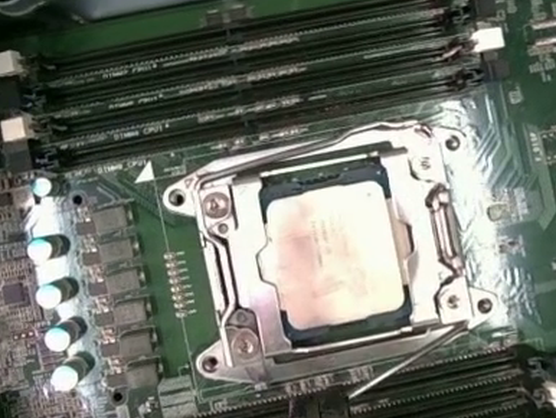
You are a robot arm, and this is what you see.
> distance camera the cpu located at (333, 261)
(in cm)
The cpu located at (333, 261) appears at a camera distance of 18.5cm.
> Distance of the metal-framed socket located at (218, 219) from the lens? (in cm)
From the lens, the metal-framed socket located at (218, 219) is about 18.6cm away.
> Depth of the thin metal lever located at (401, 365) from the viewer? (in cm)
The thin metal lever located at (401, 365) has a depth from the camera of 19.3cm.
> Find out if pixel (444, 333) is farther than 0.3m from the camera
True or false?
False.
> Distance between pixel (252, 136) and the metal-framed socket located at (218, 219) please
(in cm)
In the real scene, pixel (252, 136) and the metal-framed socket located at (218, 219) are separated by 3.0cm, point to point.
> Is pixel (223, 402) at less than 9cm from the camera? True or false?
False.
